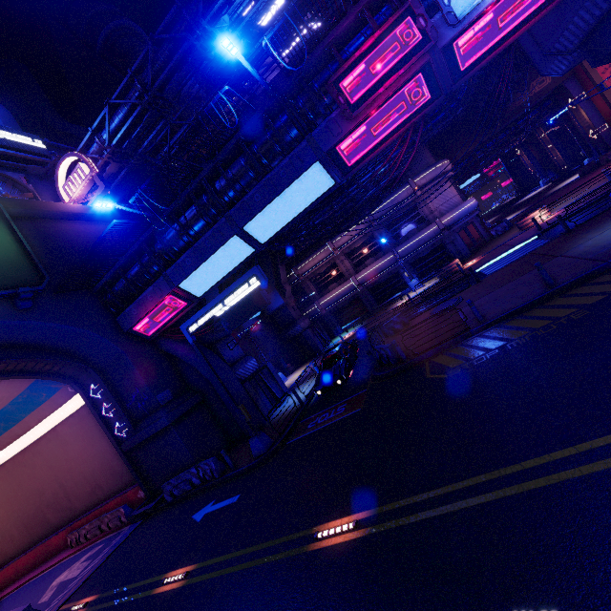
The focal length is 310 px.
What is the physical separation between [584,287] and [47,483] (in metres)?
33.4

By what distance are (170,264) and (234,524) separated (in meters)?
12.6

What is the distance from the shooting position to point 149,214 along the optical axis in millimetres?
14648

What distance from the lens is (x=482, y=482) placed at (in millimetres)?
5922

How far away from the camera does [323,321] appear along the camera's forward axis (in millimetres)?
36344

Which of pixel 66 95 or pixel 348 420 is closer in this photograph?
pixel 348 420

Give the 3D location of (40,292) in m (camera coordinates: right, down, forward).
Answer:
(-13.64, -0.66, 15.73)

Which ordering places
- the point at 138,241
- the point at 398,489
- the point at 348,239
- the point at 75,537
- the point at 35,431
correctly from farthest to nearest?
the point at 348,239
the point at 35,431
the point at 75,537
the point at 138,241
the point at 398,489

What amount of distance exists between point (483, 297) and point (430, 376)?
6724 millimetres

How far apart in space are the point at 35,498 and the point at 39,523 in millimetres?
1892

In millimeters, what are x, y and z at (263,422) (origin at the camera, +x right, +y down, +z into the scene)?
(-2673, 7357, 19219)

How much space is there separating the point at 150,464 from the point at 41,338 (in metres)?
9.26

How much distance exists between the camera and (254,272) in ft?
42.5

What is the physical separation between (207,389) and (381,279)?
70.4ft

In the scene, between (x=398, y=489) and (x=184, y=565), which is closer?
(x=398, y=489)

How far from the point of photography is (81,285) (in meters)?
17.7

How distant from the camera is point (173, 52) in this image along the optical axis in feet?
61.2

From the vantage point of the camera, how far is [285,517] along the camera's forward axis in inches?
349

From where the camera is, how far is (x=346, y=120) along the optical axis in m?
11.9

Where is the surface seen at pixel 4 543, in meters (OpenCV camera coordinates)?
(-22.25, 17.59, 22.56)

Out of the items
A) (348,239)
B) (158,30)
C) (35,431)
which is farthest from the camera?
(348,239)

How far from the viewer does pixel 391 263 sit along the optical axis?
3141 cm
